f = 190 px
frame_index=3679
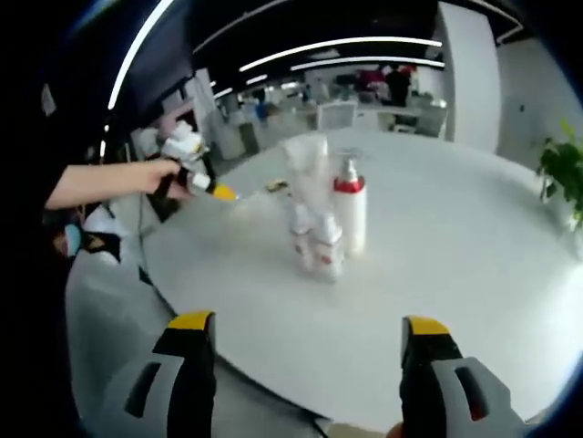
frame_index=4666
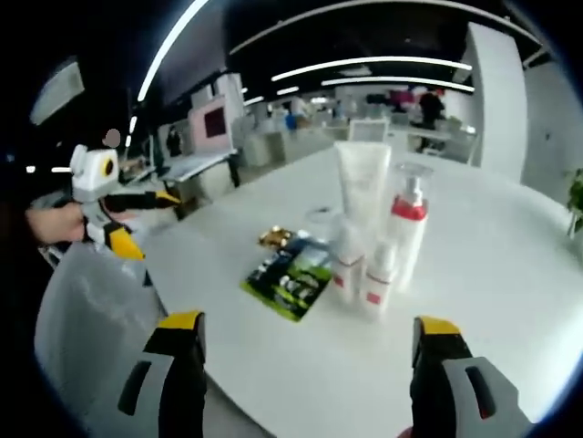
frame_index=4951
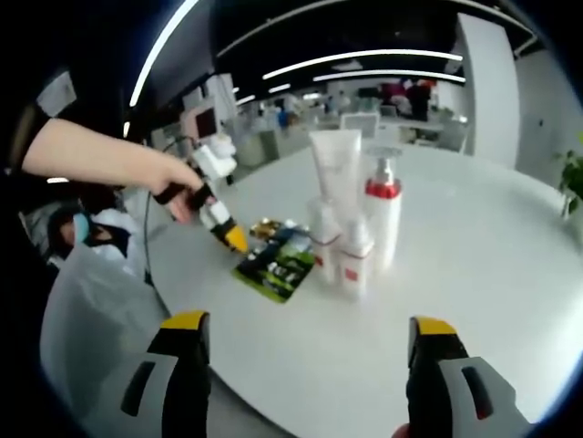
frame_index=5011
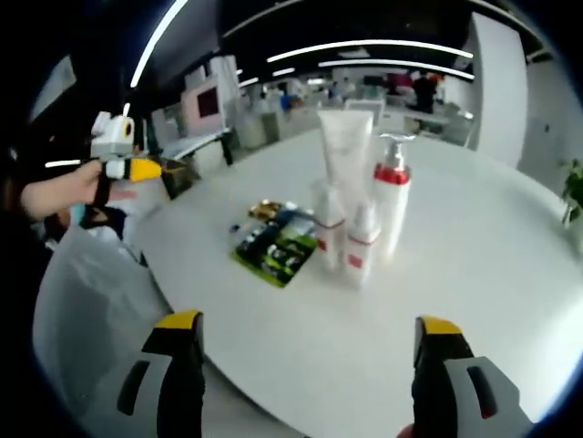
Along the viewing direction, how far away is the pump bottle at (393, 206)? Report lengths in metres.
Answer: 0.190 m.
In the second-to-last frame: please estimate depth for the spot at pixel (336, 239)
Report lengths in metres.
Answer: 0.207 m.
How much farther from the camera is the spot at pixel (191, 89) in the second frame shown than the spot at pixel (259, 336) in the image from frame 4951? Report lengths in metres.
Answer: 0.302 m.
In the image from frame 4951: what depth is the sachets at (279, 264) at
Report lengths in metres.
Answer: 0.296 m.
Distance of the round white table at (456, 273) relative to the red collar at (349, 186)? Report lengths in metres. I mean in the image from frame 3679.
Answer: 0.227 m.
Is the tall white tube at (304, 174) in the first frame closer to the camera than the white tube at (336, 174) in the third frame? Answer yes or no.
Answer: No.
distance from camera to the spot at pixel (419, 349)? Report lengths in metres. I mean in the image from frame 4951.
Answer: 0.063 m.
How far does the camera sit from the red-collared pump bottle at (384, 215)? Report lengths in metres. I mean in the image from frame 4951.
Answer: 0.198 m.
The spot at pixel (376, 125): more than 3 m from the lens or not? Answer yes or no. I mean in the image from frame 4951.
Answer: No.
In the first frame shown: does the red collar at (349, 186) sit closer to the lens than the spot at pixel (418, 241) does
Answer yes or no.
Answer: Yes.
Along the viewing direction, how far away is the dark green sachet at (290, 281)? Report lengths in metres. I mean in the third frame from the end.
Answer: 0.277 m.
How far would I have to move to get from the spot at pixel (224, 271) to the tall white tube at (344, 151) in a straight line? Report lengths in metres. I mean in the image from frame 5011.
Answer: 0.231 m.
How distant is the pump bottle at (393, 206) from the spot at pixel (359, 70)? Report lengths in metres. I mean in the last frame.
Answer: 4.021 m.
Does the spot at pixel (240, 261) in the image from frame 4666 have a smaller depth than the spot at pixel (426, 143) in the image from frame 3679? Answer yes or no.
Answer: Yes.
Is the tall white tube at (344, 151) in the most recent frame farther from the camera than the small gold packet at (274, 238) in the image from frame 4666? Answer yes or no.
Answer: No.
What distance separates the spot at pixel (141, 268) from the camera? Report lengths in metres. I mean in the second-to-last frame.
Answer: 0.553 m.
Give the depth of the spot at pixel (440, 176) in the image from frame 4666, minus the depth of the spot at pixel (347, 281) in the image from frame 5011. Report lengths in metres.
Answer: 0.334 m.
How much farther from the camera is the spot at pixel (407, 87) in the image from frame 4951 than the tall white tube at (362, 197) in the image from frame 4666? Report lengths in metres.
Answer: 2.421 m.
